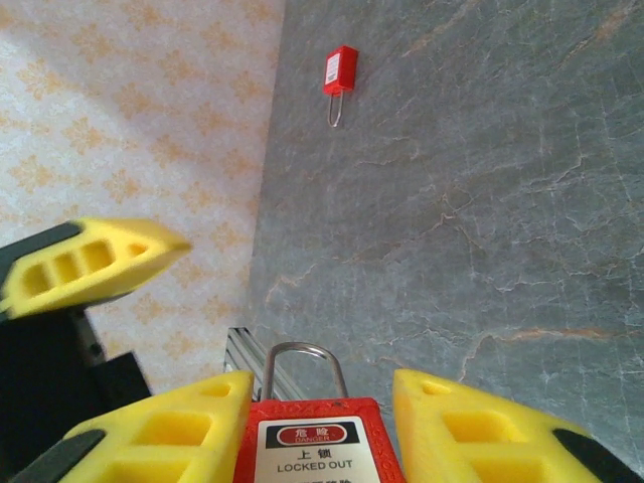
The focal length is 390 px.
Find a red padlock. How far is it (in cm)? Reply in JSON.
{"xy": [343, 59], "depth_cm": 43.4}
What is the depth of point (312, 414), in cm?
9.4
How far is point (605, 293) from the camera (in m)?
0.202
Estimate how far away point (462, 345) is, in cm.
28.0
